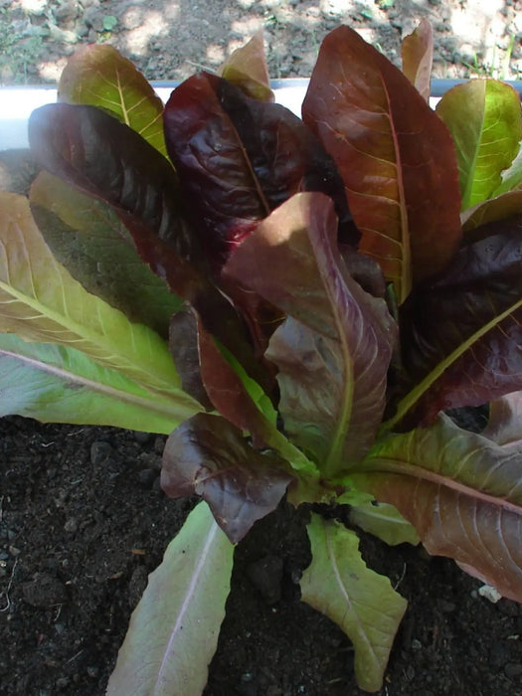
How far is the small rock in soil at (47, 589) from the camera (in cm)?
38.6
